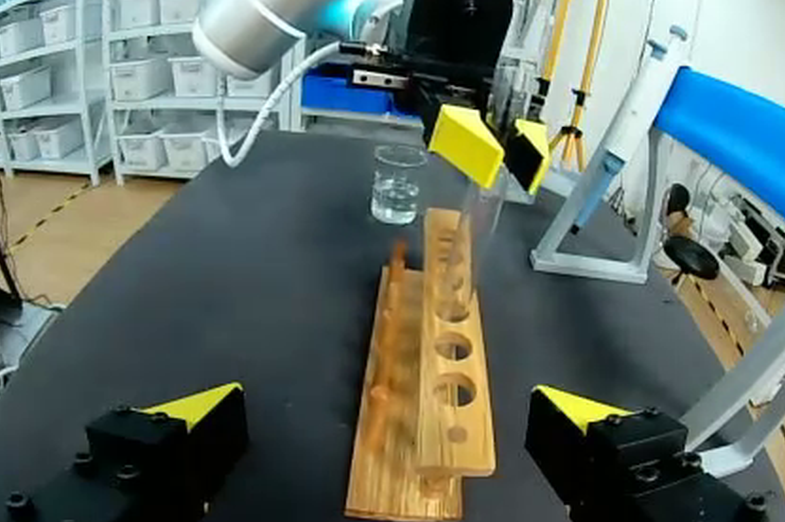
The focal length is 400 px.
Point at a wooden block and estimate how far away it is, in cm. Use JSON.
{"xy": [454, 447], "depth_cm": 16.1}
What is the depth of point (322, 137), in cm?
75.3
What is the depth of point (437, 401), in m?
0.183
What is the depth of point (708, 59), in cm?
187.7
